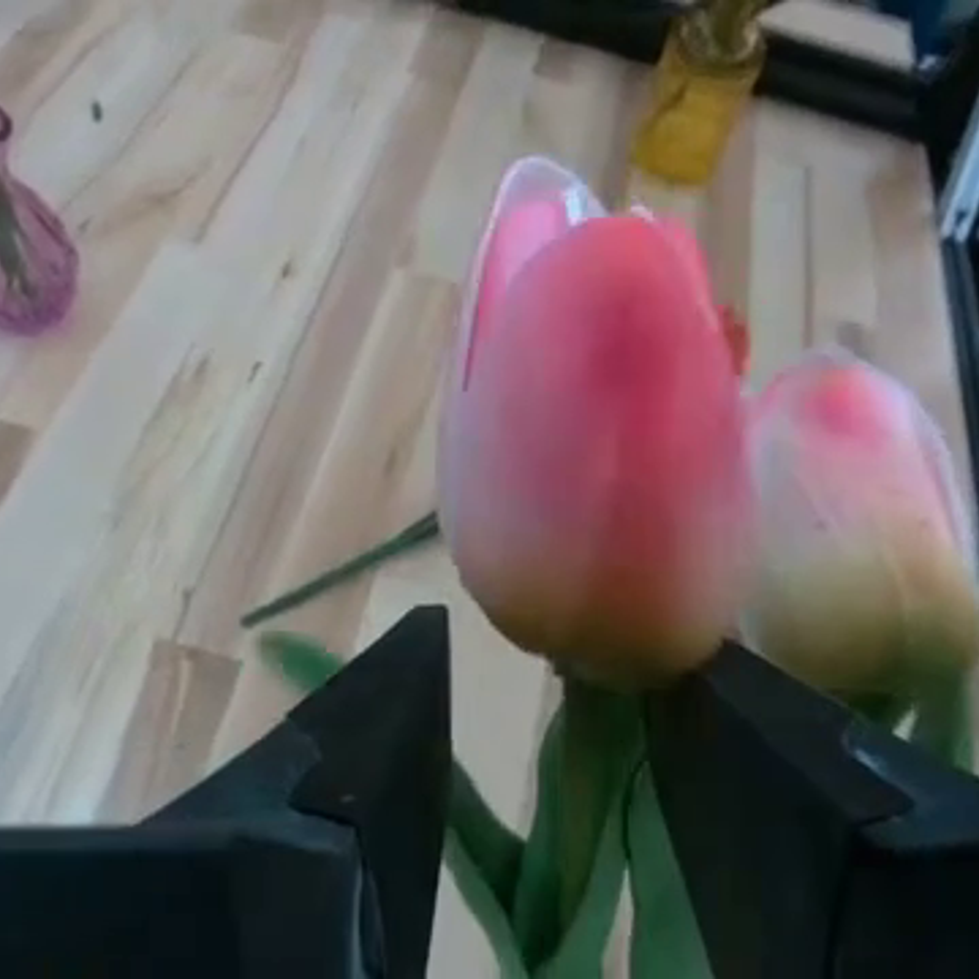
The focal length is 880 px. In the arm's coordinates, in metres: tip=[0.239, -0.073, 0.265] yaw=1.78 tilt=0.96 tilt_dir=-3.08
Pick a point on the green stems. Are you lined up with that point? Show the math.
Green stems: at (580, 800)
Where the gripper would land if lowered vertically: (547, 651)
Error right in the picture: about 0.006 m
Error up in the picture: about -0.016 m
Picture right, in the arm's axes = (cos(yaw), sin(yaw)) = (cos(1.78), sin(1.78)) = (-0.208, 0.978)
Picture up, in the arm's axes = (-sin(yaw), cos(yaw)) = (-0.978, -0.208)
Move = error right * picture right + error up * picture up = 0.006 * (-0.208, 0.978) + (-0.016) * (-0.978, -0.208) = (0.014, 0.009) m
Target = tip + move = (0.239, -0.073) + (0.014, 0.009) = (0.253, -0.064) m
Length of the move = sqrt(0.014^2 + 0.009^2) = 0.017 m
Lined up (within 0.02 m)? 0.017 < 0.02, so yes
